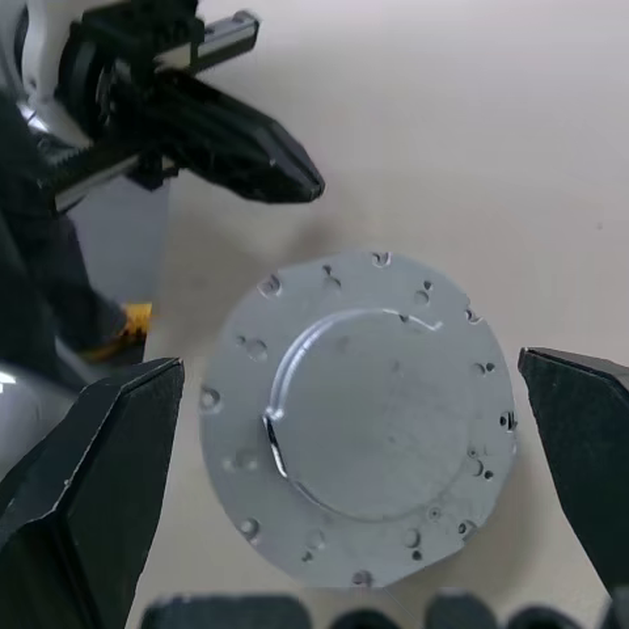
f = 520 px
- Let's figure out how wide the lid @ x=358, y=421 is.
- 7.9 centimetres
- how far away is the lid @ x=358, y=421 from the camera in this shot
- 12.0 centimetres
